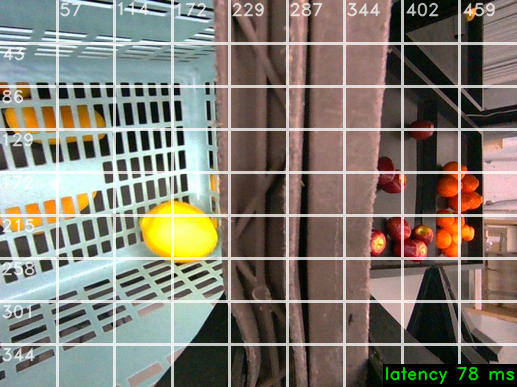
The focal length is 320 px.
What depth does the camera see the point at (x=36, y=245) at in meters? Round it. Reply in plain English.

Approximately 0.29 m.

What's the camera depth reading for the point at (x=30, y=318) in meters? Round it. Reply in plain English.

Depth: 0.27 m.

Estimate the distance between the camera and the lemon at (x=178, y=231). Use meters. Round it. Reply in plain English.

I'd say 0.33 m.

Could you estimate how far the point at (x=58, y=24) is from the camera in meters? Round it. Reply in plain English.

That's 0.19 m.

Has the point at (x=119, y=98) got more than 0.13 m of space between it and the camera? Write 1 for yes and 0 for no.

1

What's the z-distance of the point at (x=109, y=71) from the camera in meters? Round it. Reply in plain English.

Depth: 0.29 m.

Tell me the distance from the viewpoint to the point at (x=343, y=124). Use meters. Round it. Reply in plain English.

The point at (x=343, y=124) sits about 0.07 m away.

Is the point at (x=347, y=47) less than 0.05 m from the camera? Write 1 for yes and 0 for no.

0

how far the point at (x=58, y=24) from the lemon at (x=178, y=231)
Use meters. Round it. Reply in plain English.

My estimate is 0.20 m.

